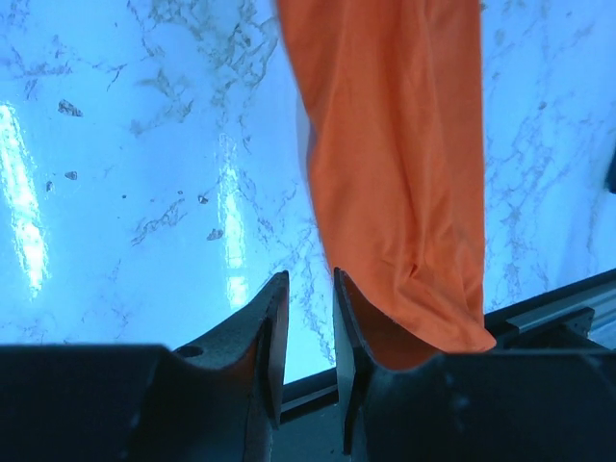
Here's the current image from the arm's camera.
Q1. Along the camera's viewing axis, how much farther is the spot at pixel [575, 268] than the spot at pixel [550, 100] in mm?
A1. In this image, the spot at pixel [575, 268] is behind the spot at pixel [550, 100] by roughly 133 mm.

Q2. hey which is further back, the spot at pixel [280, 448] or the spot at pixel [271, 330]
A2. Measured from the camera, the farther of the spot at pixel [280, 448] and the spot at pixel [271, 330] is the spot at pixel [280, 448].

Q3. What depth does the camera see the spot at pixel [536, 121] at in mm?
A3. Measured from the camera, the spot at pixel [536, 121] is 372 mm away.

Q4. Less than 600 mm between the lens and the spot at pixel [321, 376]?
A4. yes

